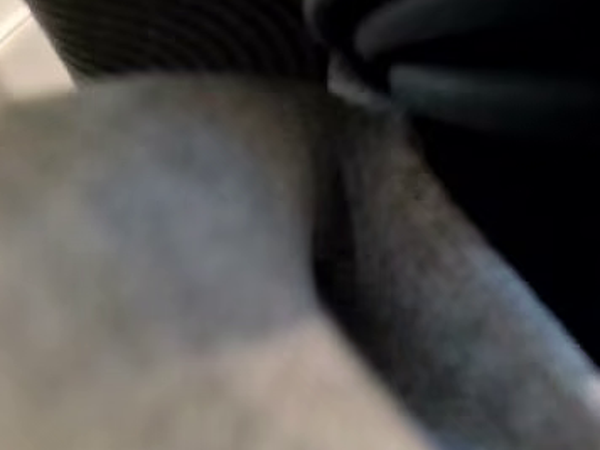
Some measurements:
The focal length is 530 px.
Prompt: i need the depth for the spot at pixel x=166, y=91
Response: 7.7 cm

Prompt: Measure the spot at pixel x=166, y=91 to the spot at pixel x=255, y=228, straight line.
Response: 2.4 cm

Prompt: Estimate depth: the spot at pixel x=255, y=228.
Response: 6.9 cm

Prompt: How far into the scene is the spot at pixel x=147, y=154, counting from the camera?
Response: 7.2 cm

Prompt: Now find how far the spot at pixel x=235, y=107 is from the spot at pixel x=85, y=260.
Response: 2.9 cm

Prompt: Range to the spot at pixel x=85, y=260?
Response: 6.5 cm

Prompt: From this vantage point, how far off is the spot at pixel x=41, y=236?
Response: 6.6 cm

